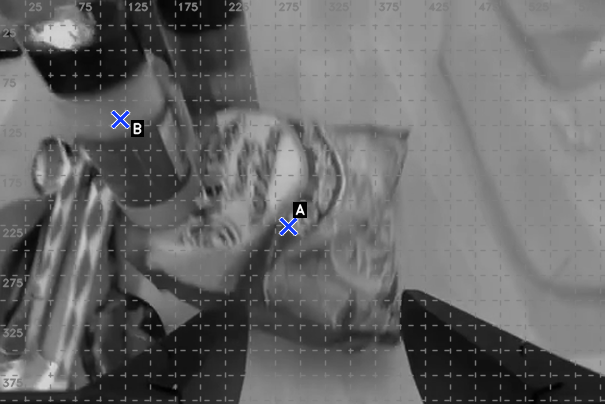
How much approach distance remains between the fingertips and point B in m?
0.093 m
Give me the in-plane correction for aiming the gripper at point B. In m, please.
left 0.082 m, up 0.039 m
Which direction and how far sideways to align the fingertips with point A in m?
left 0.009 m
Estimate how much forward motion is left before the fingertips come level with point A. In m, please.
0.059 m
